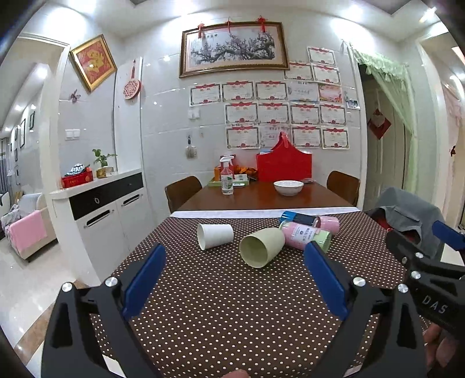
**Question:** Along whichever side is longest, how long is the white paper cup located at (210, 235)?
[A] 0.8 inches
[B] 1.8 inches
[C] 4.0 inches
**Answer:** [C] 4.0 inches

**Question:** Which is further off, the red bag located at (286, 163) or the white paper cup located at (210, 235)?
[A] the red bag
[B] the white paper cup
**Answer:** [A] the red bag

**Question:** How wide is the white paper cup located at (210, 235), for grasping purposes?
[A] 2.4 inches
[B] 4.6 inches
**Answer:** [A] 2.4 inches

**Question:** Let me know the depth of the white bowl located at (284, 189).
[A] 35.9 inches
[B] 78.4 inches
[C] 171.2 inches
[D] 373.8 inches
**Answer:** [A] 35.9 inches

